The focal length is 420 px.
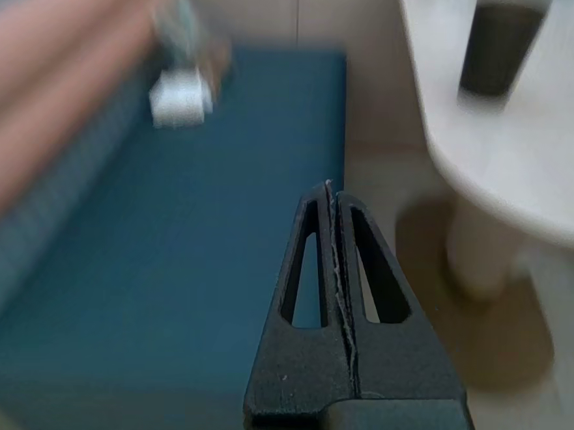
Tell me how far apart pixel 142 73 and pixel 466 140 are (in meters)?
0.864

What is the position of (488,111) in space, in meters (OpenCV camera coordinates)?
(0.236, -0.121, 0.493)

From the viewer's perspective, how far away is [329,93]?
3.716ft

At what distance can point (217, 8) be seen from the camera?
56.69 inches

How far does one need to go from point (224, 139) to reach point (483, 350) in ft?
2.787

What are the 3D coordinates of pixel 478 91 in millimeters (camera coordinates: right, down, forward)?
(228, -147, 502)

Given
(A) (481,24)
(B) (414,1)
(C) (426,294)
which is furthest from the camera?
(C) (426,294)

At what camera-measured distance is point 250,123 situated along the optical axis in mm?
1024

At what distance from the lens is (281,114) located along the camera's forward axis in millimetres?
1055

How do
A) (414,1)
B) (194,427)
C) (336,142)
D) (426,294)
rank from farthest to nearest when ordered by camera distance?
(426,294) > (336,142) > (414,1) > (194,427)

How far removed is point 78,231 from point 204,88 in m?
0.535

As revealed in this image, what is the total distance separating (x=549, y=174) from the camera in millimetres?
409

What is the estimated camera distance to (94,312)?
62.8cm

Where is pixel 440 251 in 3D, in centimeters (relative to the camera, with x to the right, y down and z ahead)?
(48.7, 11.6, 134.5)

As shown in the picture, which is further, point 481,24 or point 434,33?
point 434,33

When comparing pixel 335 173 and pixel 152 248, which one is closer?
pixel 152 248

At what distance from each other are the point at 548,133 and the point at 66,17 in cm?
76.3

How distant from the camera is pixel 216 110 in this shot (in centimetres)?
107.4

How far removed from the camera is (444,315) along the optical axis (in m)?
1.169

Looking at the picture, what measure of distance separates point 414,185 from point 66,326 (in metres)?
1.297

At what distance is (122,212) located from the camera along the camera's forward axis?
792mm

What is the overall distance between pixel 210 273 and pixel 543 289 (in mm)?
1089

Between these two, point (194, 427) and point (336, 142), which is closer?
point (194, 427)
